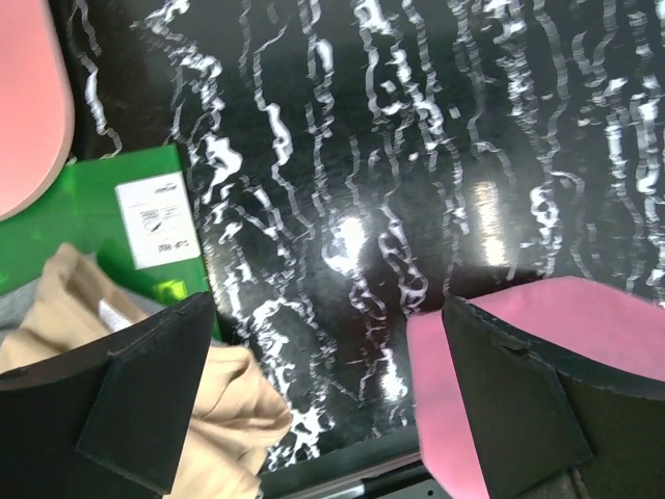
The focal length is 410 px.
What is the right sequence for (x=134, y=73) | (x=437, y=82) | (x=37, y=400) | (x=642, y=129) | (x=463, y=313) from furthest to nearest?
(x=642, y=129)
(x=437, y=82)
(x=134, y=73)
(x=463, y=313)
(x=37, y=400)

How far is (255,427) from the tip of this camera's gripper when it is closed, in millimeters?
222

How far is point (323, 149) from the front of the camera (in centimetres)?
36.6

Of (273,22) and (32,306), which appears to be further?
(273,22)

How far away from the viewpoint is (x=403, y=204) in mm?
383

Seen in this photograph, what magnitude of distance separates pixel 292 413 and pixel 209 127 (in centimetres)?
26.8

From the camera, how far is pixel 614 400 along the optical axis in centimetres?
6.1

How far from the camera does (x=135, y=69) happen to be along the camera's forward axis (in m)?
0.333

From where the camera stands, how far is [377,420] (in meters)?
0.393

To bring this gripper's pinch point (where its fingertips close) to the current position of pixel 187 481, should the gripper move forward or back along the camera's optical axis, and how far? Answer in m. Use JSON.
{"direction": "forward", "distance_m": 0.137}

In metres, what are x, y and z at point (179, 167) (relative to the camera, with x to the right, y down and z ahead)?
(-0.127, -0.070, 0.331)

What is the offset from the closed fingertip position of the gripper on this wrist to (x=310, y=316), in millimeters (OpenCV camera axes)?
(-20, 39, 225)

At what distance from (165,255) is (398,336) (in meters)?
0.224

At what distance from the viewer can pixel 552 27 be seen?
0.400 meters

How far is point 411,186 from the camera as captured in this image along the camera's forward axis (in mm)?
384

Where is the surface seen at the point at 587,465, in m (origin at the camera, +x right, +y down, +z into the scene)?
(0.043, 0.036, 0.067)

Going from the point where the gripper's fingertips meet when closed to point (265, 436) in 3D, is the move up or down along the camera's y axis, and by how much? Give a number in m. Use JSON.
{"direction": "down", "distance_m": 0.127}

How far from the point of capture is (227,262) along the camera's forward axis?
357mm

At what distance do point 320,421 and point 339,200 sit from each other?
0.209 metres

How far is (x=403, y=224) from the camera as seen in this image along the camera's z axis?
0.385 m

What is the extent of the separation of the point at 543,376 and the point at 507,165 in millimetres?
363

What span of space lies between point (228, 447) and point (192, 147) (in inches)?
9.66

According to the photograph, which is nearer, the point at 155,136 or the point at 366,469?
the point at 155,136

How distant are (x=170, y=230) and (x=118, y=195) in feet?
0.162

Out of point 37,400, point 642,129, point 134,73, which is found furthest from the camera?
point 642,129

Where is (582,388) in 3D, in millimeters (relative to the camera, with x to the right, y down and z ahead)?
(43, 23, 69)

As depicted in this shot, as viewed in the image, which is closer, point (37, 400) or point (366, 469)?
point (37, 400)
